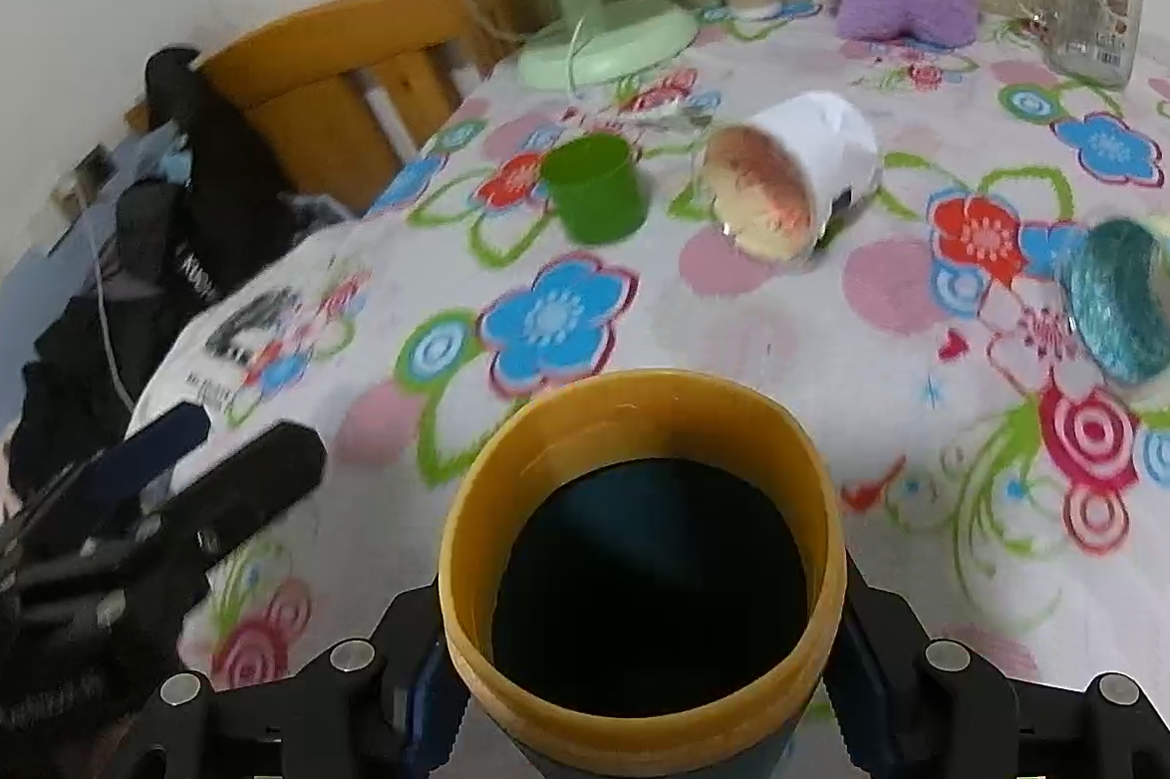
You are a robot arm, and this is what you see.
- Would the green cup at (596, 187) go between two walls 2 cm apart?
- No
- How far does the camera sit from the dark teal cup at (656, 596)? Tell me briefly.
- The dark teal cup at (656, 596) appears at a camera distance of 13.2 cm.
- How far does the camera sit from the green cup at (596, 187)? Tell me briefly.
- From the lens, the green cup at (596, 187) is about 30.8 cm away.
